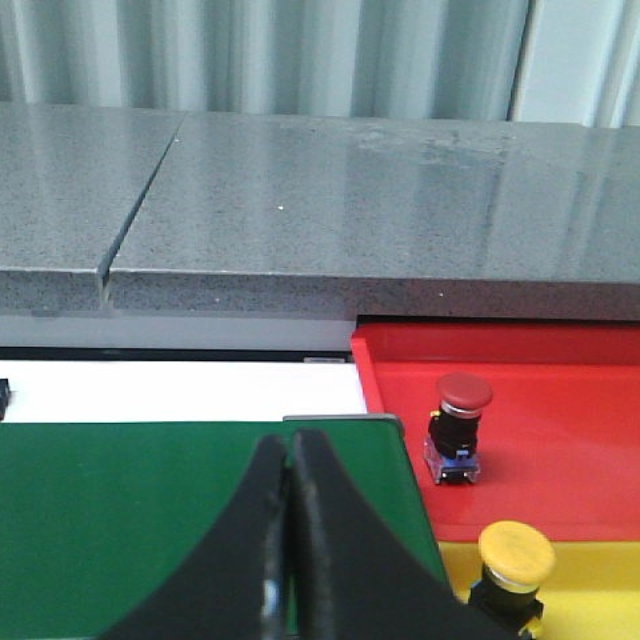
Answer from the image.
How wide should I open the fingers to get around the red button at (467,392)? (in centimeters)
3.6 cm

